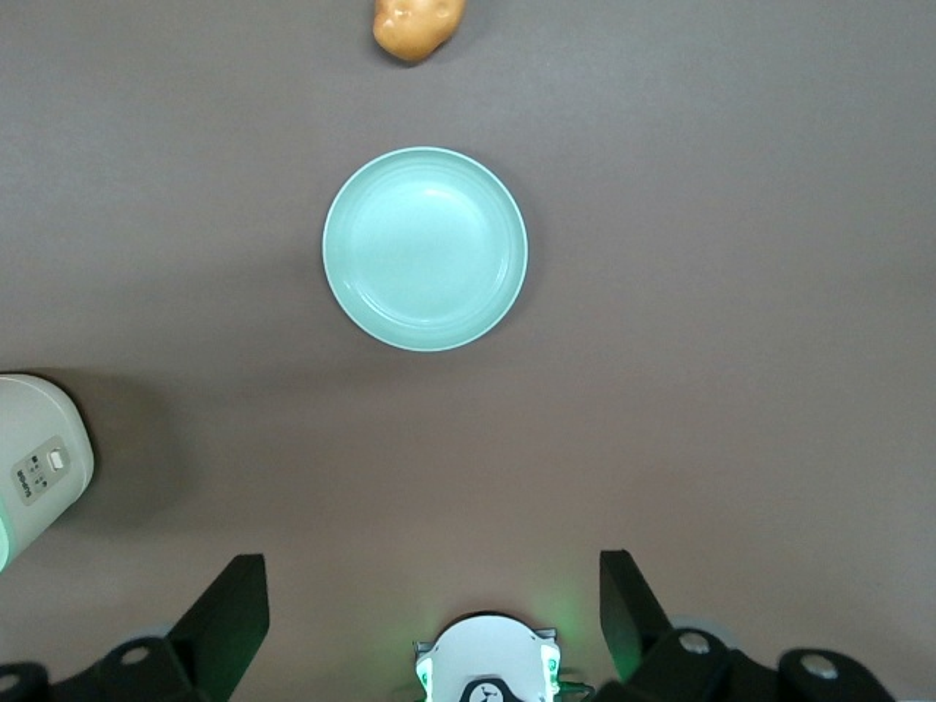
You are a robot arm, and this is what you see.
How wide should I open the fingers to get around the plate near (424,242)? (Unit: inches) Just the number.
7.8
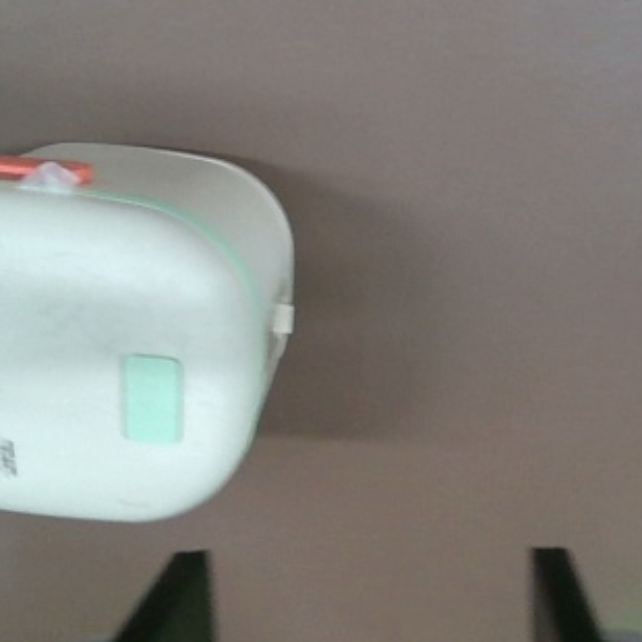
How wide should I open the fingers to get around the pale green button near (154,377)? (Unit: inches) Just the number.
1.0
